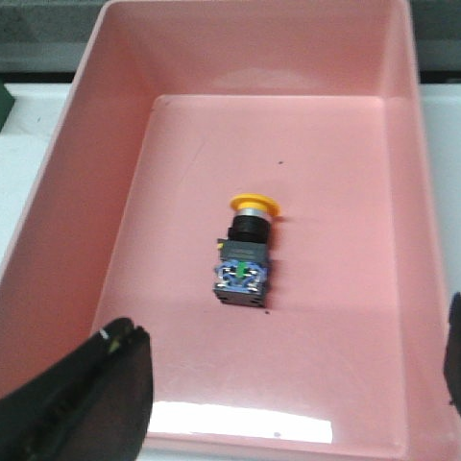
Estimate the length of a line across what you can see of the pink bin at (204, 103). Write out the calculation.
Real size ≈ 23.3 cm
Edge pixels: (18, 230), (435, 230)
Apparent size = 435 - 18 = 417 px
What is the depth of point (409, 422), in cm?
29.0
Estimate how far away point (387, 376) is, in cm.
30.9
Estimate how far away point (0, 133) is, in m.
0.446
